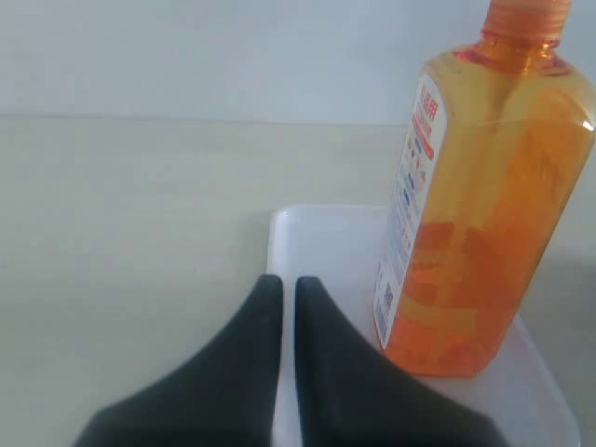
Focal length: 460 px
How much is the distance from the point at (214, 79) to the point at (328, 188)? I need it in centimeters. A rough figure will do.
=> Straight line: 25 centimeters.
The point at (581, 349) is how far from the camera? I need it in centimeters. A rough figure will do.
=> Roughly 35 centimeters from the viewpoint.
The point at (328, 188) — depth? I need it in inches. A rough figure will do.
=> Around 22 inches.
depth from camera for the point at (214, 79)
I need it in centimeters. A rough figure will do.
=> Its depth is about 66 centimeters.
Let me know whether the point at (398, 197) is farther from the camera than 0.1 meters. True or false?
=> True
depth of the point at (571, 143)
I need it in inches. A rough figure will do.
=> Close to 9 inches.
